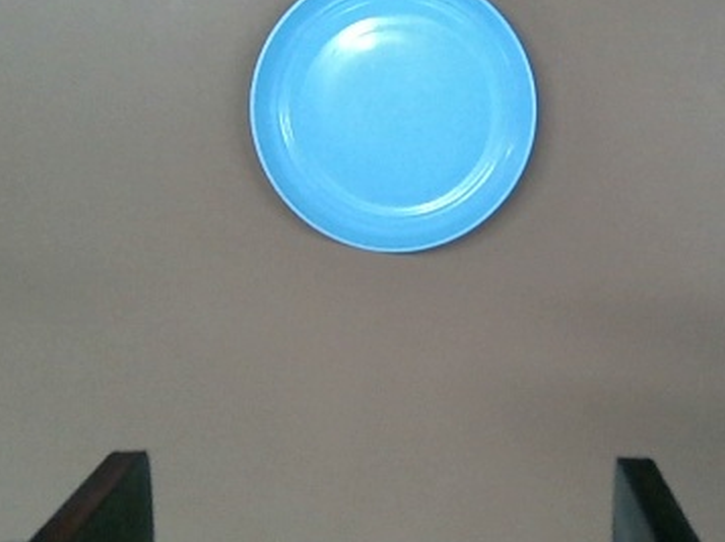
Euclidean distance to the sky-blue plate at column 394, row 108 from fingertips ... 41.5 cm
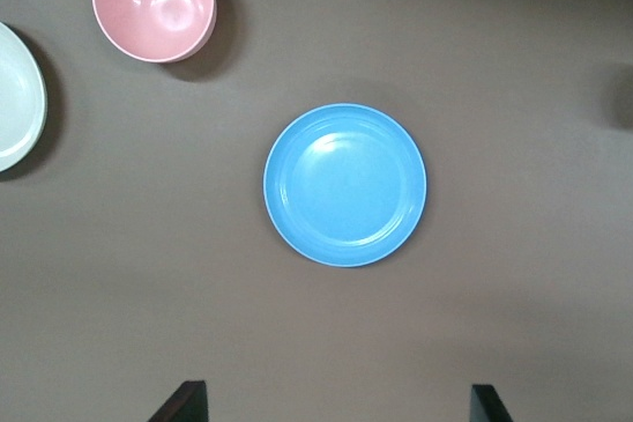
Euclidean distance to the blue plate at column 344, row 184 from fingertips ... 41.5 cm
